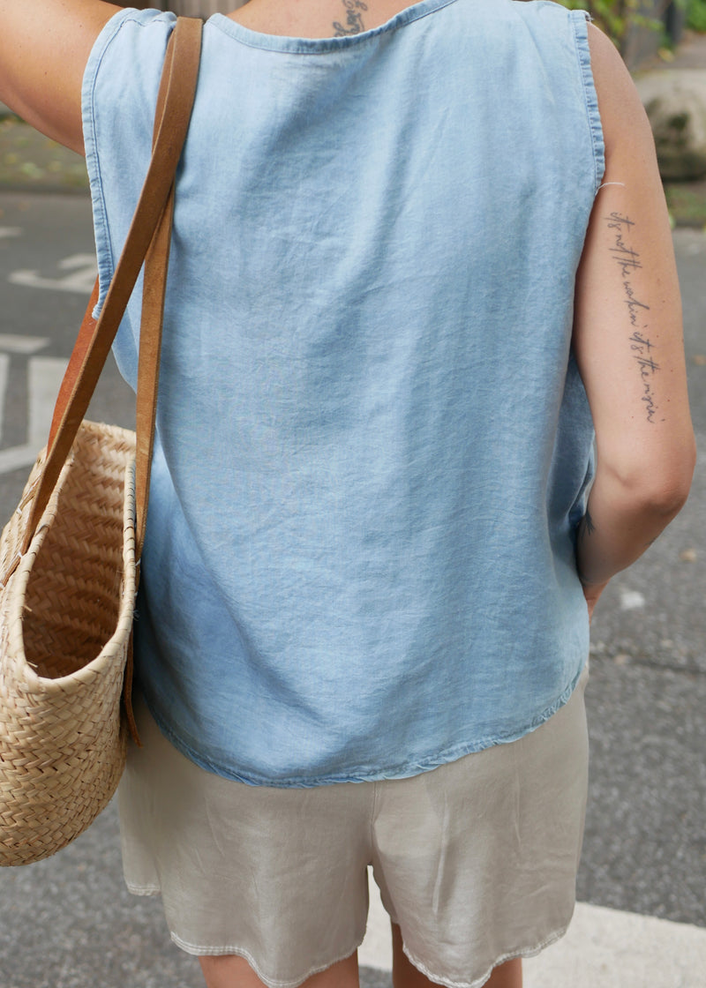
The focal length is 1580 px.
[request] Range to the leather shoulder strap @ (x=131, y=255), in m? A rough figure will do. Number only.
[reply] 1.3
[request] What's the depth of the spot at (x=15, y=724) in this frame, in m? A rough figure will do. Number only.
[reply] 1.3
[request] What's the camera depth reading for the spot at (x=381, y=14), in m? A rough figure will do. Number only.
[reply] 1.3
[request] How far does the spot at (x=538, y=167) lie from the point of view of this shot, in m? A rough figure will do. Number only.
[reply] 1.3
[request] Find the distance between the spot at (x=154, y=327) and the camera. Use m. A rough figure will do. Number only.
[reply] 1.3
